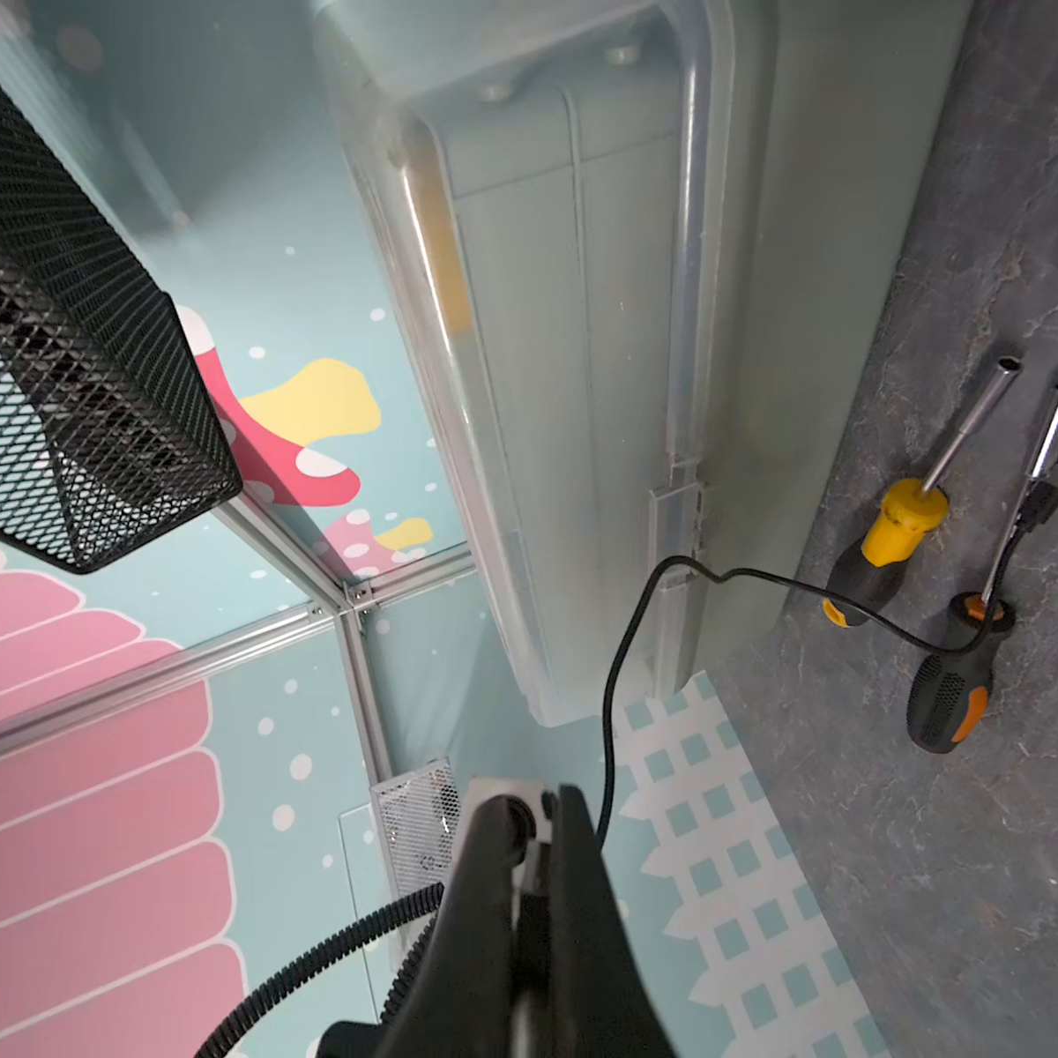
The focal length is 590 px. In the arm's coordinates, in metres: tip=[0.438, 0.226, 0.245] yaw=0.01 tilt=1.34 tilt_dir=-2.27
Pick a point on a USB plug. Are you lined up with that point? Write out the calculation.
USB plug: pixel (1046, 500)
Spot straight below the gripper: right of the picture
Gap right in the picture ≈ -0.017 m
Gap up in the picture ≈ -0.121 m
Picture right, in the arm's axes = (cos(yaw), sin(yaw)) = (cos(0.01), sin(0.01)) = (1.000, 0.010)
Picture up, in the arm's axes = (-sin(yaw), cos(yaw)) = (-0.010, 1.000)
Move = gap right · picture right + gap up · picture up = -0.017 · (1.000, 0.010) + (-0.121) · (-0.010, 1.000) = (-0.016, -0.121) m
New position = tip + move = (0.438, 0.226) + (-0.016, -0.121) = (0.422, 0.105) m
Length of the move = √((-0.016)² + (-0.121)²) = 0.122 m
Lined up (within 0.02 m)? 0.122 ≥ 0.02, so no
